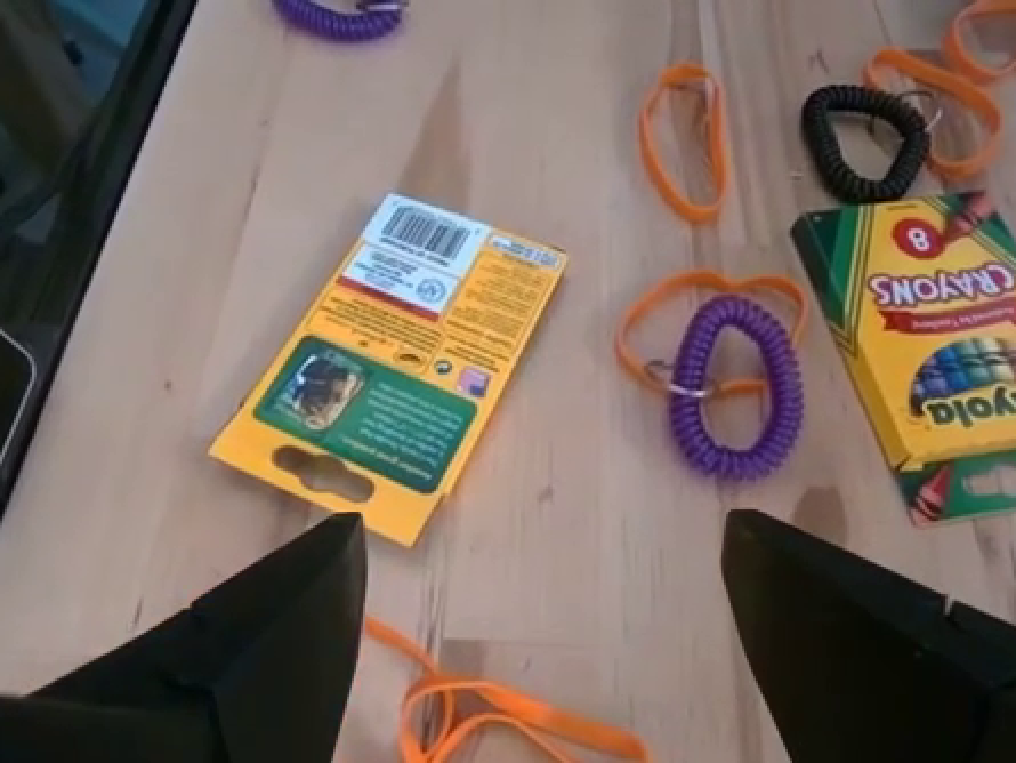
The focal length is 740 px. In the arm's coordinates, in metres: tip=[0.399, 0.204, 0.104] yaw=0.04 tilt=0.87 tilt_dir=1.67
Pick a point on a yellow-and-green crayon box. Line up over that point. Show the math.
Yellow-and-green crayon box: at (973, 378)
Going straight down, the gripper lands at: (555, 665)
Gap right in the image ≈ 0.135 m
Gap up in the image ≈ 0.084 m
Image right, in the arm's axes = (cos(yaw), sin(yaw)) = (cos(0.04), sin(0.04)) = (0.999, 0.040)
Image up, in the arm's axes = (-sin(yaw), cos(yaw)) = (-0.040, 0.999)
Move = gap right × image right + gap up × image up = 0.135 × (0.999, 0.040) + 0.084 × (-0.040, 0.999) = (0.132, 0.089) m
New position = tip + move = (0.399, 0.204) + (0.132, 0.089) = (0.531, 0.293) m
Distance to move = √(0.132² + 0.089²) = 0.159 m
Lined up before moving (within 0.02 m)? 0.159 ≥ 0.02, so no
